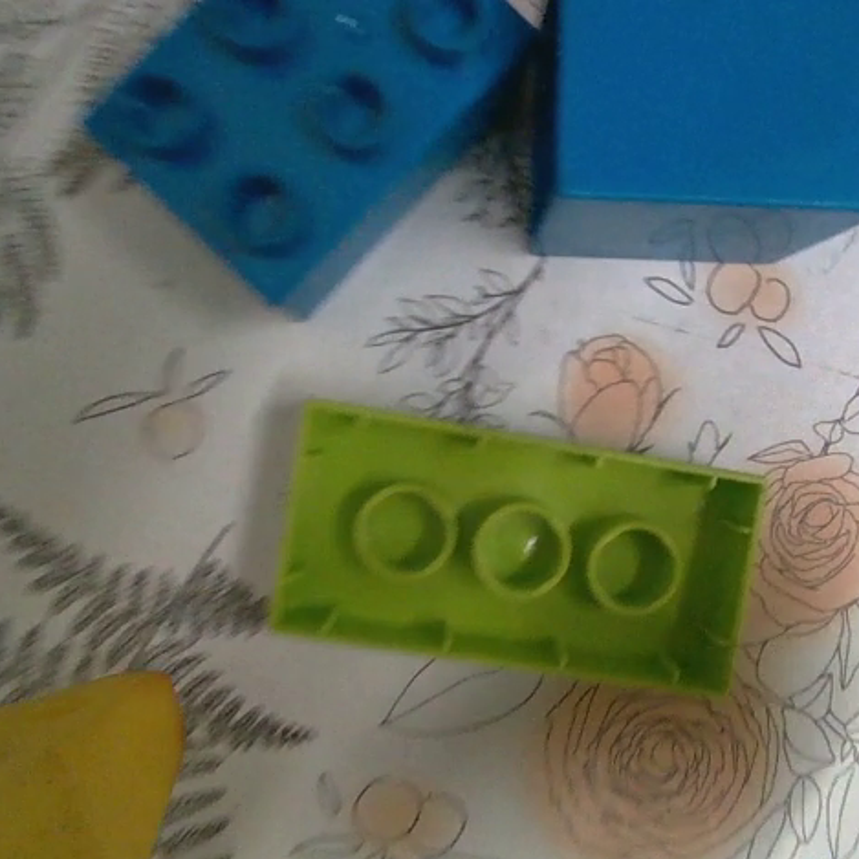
The estimated length of the green lego at (442,539) is 65 mm.
The green lego at (442,539) measures 32 mm across.
The distance from the green lego at (442,539) to the blue brick at (286,123) is 57 mm.
